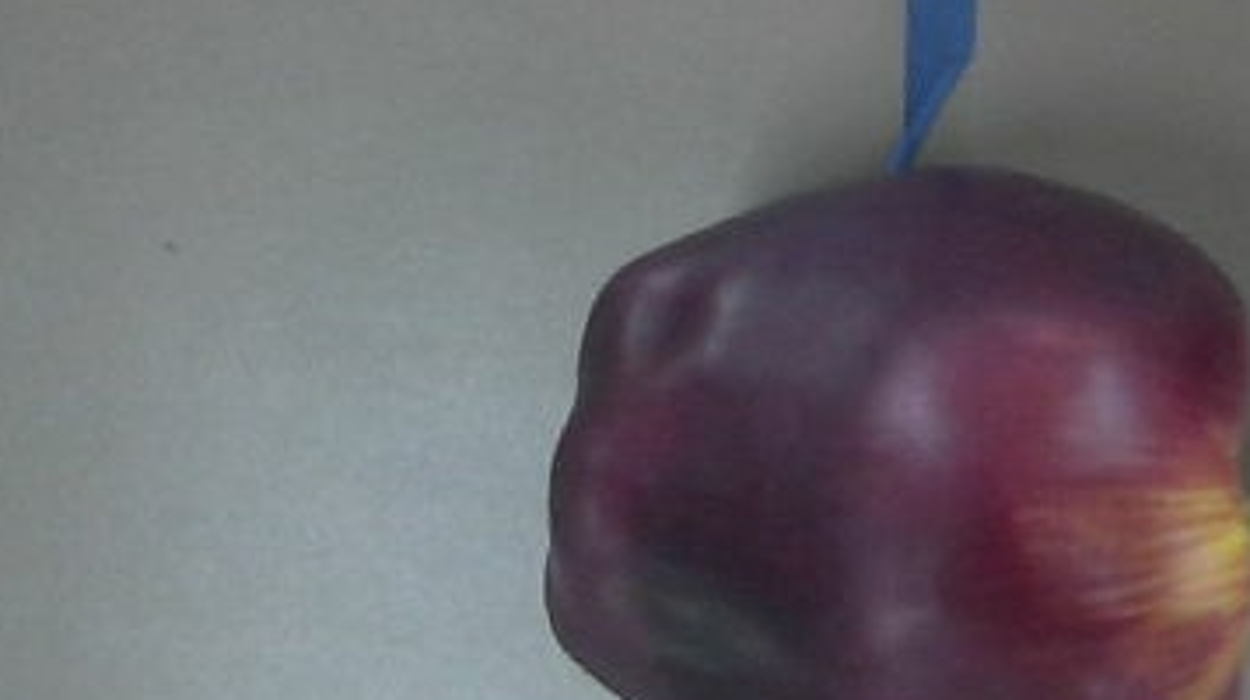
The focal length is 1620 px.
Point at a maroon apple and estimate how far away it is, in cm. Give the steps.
Location: (905, 516)
Endpoints: (551, 502), (1248, 502)
Apparent span = 1248 - 551 = 697 px
True span ~ 8.4 cm
Depth = focal length * true span / apparent span = 1620 * 8.4 / 697 = 19.5 cm
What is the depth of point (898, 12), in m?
0.231
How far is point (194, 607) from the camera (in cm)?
24.3
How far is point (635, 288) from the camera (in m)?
0.205
